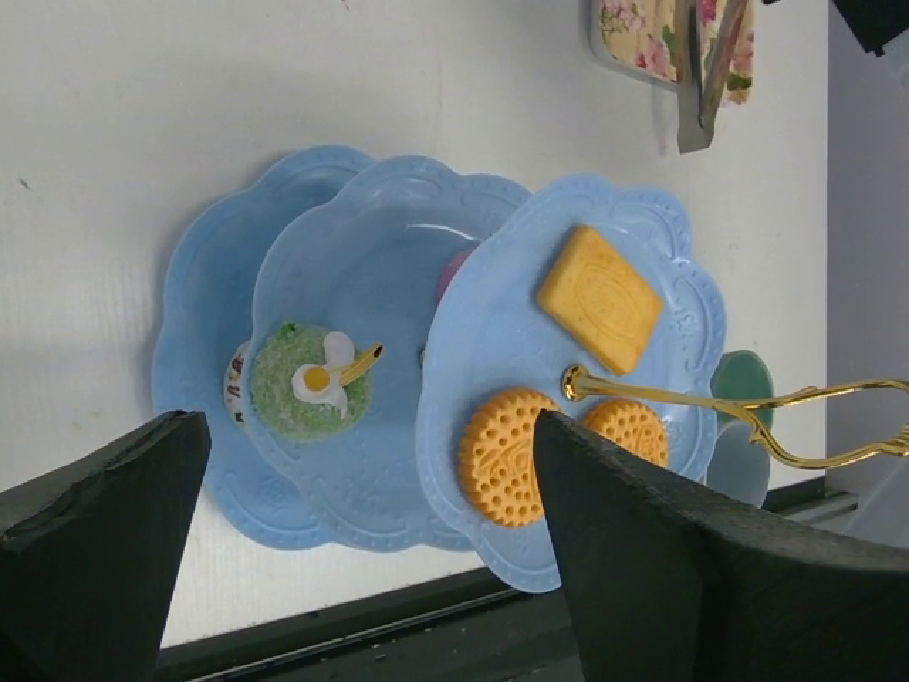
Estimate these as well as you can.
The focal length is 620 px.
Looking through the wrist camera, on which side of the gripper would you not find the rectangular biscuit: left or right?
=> left
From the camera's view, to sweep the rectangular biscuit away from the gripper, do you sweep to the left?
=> no
